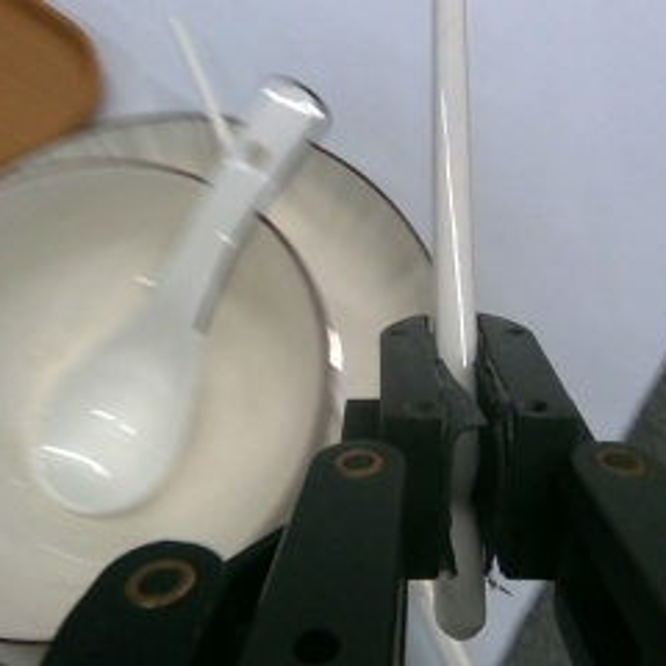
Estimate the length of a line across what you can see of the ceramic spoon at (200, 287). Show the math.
Actual span ≈ 13.5 cm
Opposite edges: (64, 506), (317, 101)
Span in the image = √((317 − 64)² + (506 − 101)²) = 478 px
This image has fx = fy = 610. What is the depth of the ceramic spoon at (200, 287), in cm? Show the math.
Distance = focal length × actual span / span in the image = 610 × 13.5 / 478 = 17.2 cm
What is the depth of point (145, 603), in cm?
5.3
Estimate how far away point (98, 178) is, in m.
0.161
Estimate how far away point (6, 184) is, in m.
0.153
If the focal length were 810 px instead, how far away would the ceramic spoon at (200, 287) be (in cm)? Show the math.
Distance = focal length × actual span / span in the image = 810 × 13.5 / 478 = 22.9 cm
